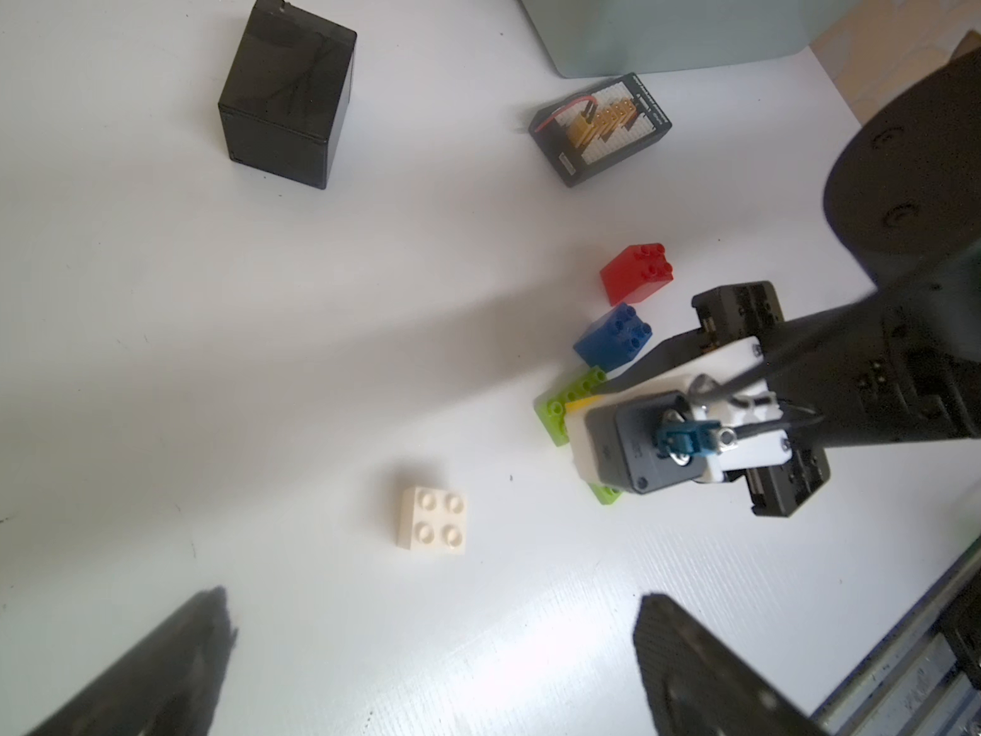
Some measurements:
what's the in-plane offset to the black box at (285, 95) from the tool tip's line
Reply in plain English.
=> 0.094 meters left and 0.115 meters up to line up with the black box at (285, 95).
Tell me how much farther the gripper must advance to line up with the black box at (285, 95). Reply in plain English.
=> That'd be 0.256 meters.
